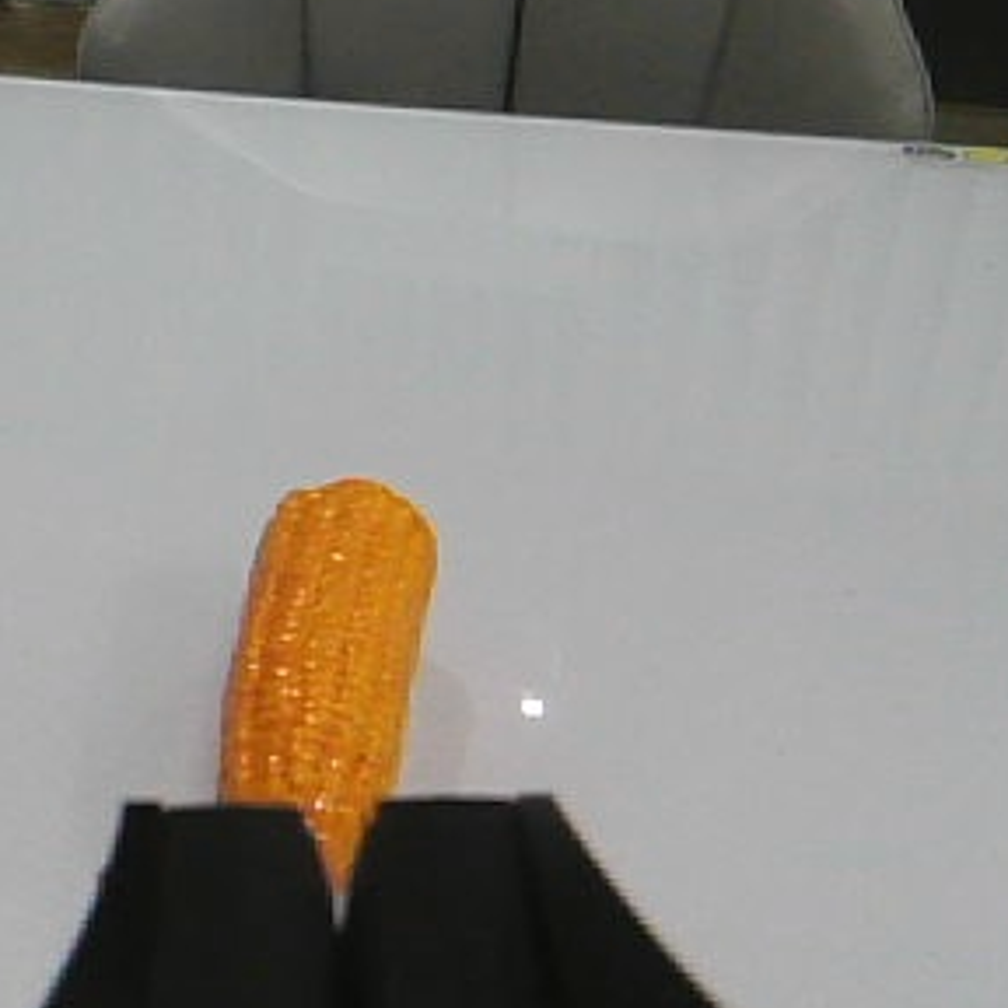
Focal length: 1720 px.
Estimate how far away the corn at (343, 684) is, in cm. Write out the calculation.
Actual size ≈ 4.1 cm
Edges: (231, 662), (410, 698)
Size in pixels = √((410 - 231)² + (698 - 662)²) = 183 px
Distance from the camera = focal length × actual size / size in pixels = 1720 × 4.1 / 183 = 38.5 cm
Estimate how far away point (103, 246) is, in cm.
69.1
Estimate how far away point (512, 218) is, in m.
0.74
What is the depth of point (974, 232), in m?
0.76
